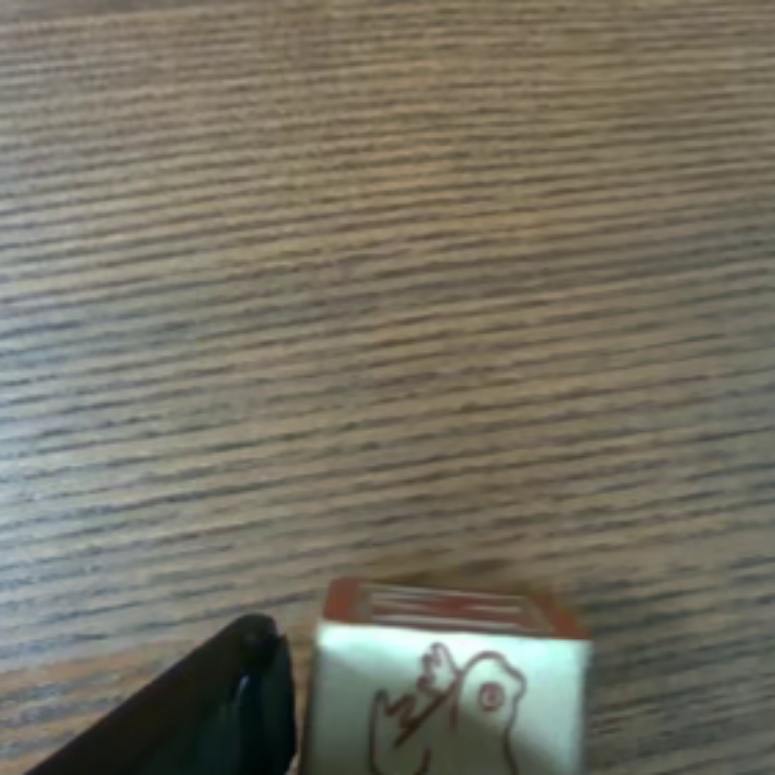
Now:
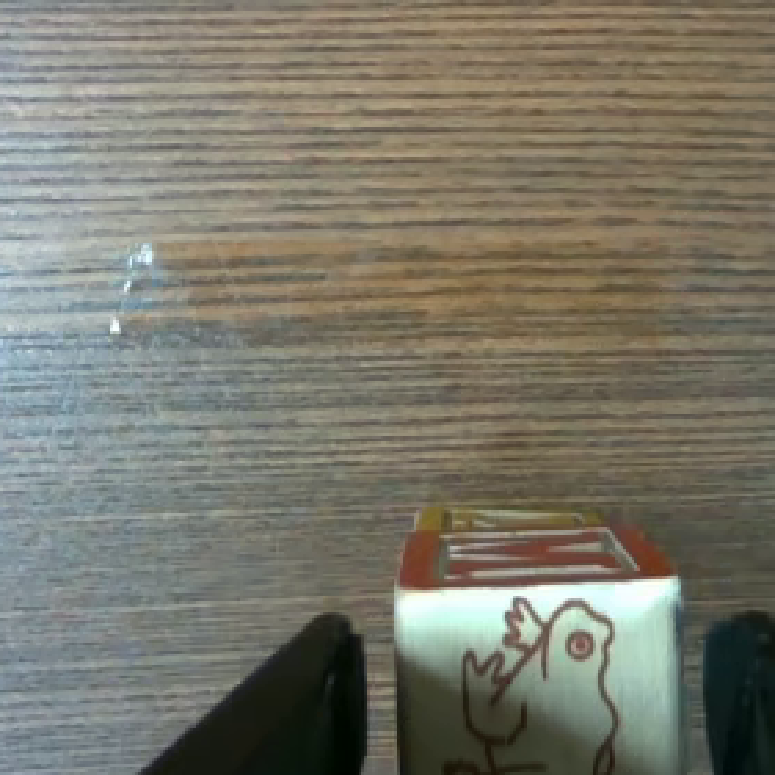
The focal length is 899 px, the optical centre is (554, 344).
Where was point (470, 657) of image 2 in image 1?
moved
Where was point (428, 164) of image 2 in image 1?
[242, 530]
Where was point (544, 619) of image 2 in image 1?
moved
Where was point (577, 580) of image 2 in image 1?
moved
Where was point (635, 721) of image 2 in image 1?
moved
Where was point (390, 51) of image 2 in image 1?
[178, 396]
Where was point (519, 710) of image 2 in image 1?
moved
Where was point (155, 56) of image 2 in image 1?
out of view
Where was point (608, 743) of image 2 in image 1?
moved
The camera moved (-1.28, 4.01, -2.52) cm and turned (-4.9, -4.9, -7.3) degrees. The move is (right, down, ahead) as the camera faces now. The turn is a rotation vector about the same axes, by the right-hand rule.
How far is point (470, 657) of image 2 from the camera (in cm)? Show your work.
In image 1: it moved, so can't triangulate
Estimated depth ≈ 8.9 cm
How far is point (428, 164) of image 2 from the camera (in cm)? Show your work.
In image 1: (242, 530)
Lens distortion: small
With the camera's turn undone = (242, 530) rotated by (4.9, 4.9, 7.3) degrees = (314, 413)
Disparity in y = 413 − 164 = 249 px
Pixels from centre = 413 − 344 = 69 px
Depth = (focal length × move down − pixels from centre × move ahead) ÷ disparity = (899 × 4.01 − 69 × (-2.52)) ÷ 249 = (3604.99 − (-173.88)) ÷ 249 = 3778.87 ÷ 249 = 15.2 cm
